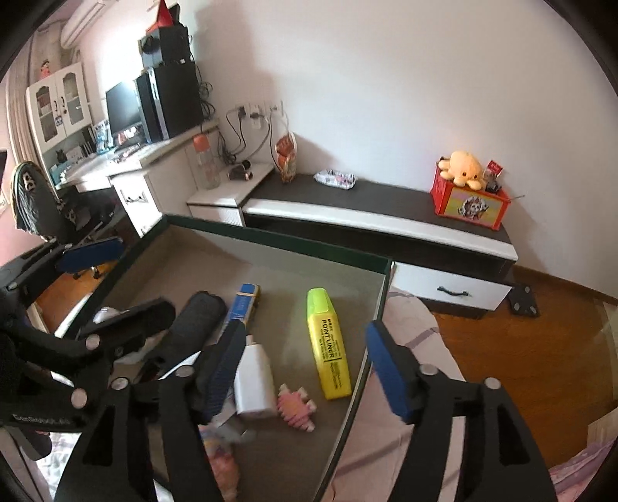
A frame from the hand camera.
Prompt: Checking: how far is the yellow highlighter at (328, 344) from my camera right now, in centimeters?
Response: ~18.8 cm

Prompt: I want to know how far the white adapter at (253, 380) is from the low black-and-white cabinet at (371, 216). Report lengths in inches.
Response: ~32.0 in

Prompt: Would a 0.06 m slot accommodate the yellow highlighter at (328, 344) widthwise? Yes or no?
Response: Yes

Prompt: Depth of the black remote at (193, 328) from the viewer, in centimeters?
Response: ~20.4 cm

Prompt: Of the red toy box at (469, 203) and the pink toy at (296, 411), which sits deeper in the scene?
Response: The red toy box

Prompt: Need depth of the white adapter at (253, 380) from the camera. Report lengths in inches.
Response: ~5.7 in

